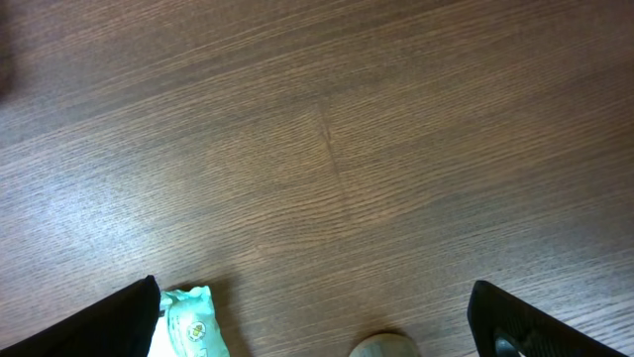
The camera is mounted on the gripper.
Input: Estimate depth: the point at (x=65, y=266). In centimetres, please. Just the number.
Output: 24.9
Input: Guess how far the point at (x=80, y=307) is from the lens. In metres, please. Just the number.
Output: 0.249
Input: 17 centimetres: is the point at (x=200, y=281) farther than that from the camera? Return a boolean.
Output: True
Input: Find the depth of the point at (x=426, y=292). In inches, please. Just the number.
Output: 9.7
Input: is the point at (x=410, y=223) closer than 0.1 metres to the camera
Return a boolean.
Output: False
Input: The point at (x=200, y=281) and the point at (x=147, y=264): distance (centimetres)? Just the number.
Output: 4.4
